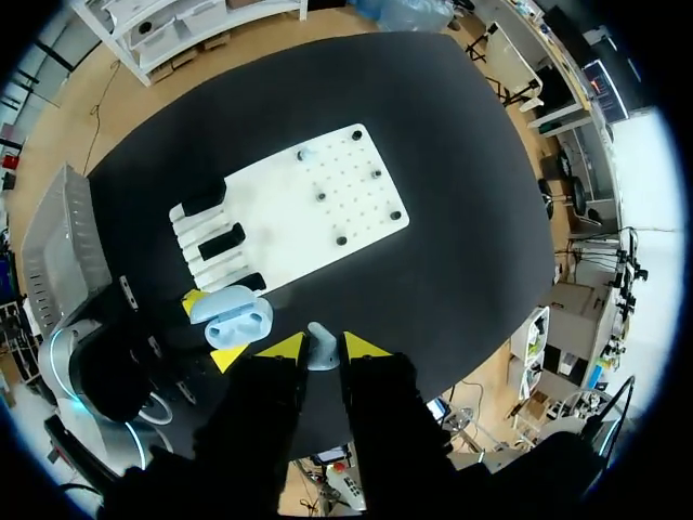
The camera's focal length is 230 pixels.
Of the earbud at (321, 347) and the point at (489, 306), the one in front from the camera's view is the earbud at (321, 347).
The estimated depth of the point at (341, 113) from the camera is 0.286 m.
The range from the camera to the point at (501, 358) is 1.133 m.
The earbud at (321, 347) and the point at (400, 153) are 0.294 m apart.
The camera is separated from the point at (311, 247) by 0.284 m.
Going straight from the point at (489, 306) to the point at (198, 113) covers 0.586 m.
